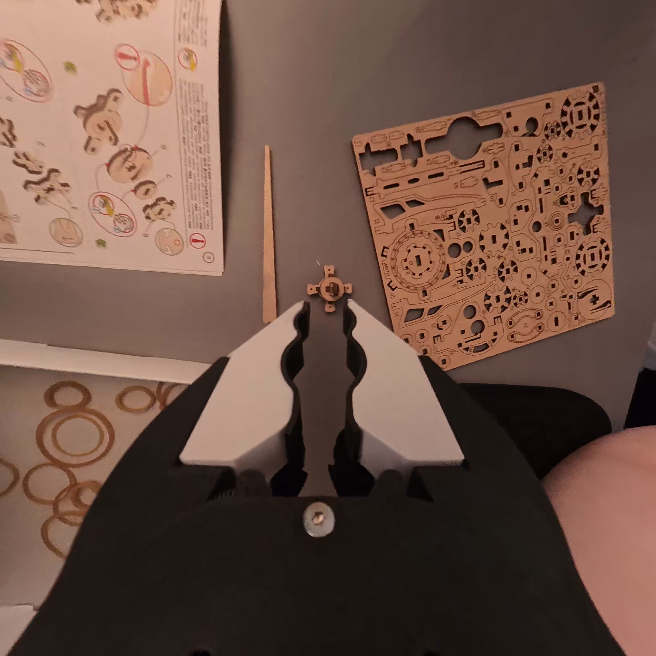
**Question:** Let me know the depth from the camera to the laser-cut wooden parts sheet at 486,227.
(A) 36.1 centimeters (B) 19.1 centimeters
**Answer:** (B)

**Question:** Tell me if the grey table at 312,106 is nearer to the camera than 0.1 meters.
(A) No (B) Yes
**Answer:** (A)

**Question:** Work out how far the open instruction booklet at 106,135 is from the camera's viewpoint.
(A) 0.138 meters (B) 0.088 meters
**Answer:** (A)

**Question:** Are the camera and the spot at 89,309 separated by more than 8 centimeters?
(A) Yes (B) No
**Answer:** (A)

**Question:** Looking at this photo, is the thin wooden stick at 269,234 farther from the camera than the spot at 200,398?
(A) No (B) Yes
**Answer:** (B)

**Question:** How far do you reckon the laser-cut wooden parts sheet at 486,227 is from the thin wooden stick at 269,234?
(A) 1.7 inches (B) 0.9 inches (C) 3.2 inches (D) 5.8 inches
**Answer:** (D)

